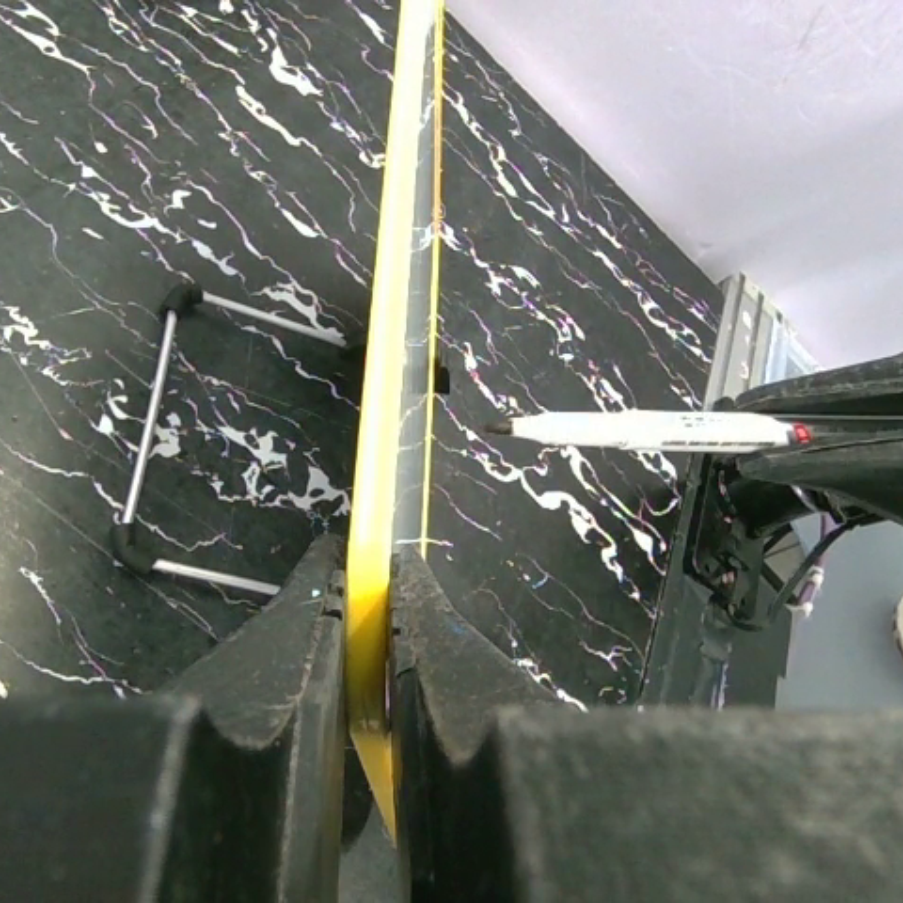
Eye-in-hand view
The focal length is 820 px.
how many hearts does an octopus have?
three
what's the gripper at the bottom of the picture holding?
a long, thin yellow bar or strip
The marker @ (649, 429) — left of the gripper or not? Reply YES or NO.
NO
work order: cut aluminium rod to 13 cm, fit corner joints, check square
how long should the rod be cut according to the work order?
the rod should be cut to 13 cm.
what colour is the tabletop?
it's black with white, marble-like veins.
How much reach is still needed along the approach axis to get level with the marker @ (649, 429) in cm? Answer in a sentence.
Counting only the direction the gripper points, the marker @ (649, 429) is ahead of the jaw tips by 5.1 centimeters.
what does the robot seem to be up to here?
handling tools, maybe to mark something
